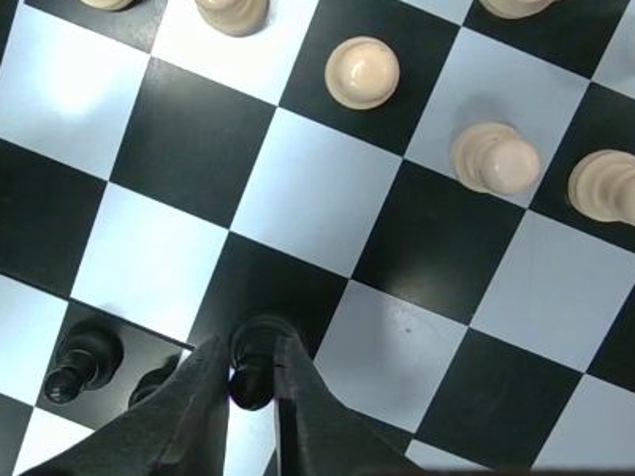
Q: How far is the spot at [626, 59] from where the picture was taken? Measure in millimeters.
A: 155 mm.
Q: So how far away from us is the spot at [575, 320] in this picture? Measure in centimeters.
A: 16.7 cm.
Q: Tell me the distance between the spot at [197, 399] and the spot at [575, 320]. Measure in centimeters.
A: 10.4 cm.
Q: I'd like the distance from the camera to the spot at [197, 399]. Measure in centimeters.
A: 10.1 cm.
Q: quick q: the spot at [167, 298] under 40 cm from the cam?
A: Yes.
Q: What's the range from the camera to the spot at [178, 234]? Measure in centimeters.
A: 16.4 cm.
